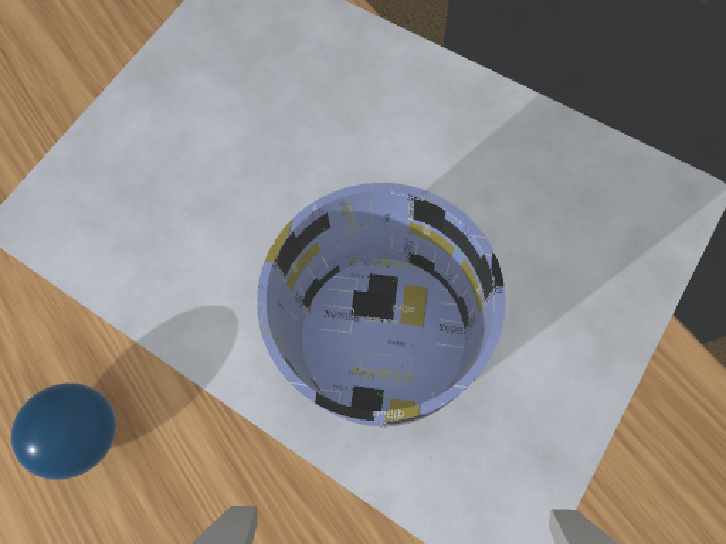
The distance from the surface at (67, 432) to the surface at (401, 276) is 8.8 inches.
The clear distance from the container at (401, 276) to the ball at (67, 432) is 4.5 inches.
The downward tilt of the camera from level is 71°.
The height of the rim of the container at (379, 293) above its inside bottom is 3.9 inches.
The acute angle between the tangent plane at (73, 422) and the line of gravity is 53°.
